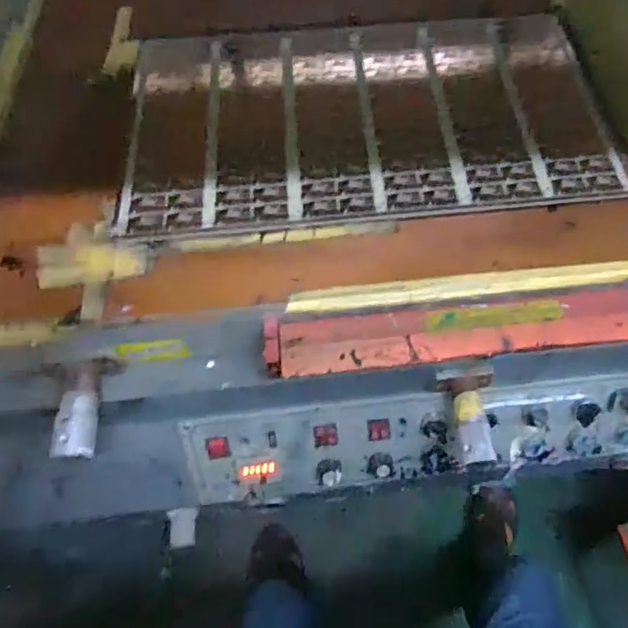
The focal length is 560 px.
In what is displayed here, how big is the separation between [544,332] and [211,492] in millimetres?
414

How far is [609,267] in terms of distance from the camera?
1.603ft

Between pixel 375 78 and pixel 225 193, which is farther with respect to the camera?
pixel 375 78

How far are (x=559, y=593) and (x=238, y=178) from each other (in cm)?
113.4

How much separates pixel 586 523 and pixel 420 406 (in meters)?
0.820

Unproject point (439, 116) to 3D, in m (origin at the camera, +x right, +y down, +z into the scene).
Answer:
(0.143, -0.222, 0.609)

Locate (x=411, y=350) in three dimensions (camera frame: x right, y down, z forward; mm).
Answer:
(90, 32, 495)

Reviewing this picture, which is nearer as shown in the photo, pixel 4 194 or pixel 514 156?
pixel 514 156

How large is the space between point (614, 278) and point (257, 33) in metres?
0.522

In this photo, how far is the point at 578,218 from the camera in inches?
20.61

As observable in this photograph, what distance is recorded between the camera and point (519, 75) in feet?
2.068

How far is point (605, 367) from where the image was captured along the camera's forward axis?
0.589 m

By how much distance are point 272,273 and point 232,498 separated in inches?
11.23

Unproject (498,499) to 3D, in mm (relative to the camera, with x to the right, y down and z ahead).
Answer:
(439, 435, 1292)

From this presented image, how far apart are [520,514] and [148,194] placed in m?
1.103

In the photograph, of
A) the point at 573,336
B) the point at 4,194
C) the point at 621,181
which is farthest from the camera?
the point at 4,194

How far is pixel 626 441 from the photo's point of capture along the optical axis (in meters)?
0.632

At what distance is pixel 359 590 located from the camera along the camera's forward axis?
40.52 inches

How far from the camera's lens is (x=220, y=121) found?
629mm

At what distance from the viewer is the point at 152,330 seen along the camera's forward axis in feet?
1.803

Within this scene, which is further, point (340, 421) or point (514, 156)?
point (340, 421)

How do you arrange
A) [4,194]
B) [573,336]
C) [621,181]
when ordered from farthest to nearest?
[4,194] > [621,181] > [573,336]

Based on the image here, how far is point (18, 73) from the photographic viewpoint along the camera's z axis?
0.695m
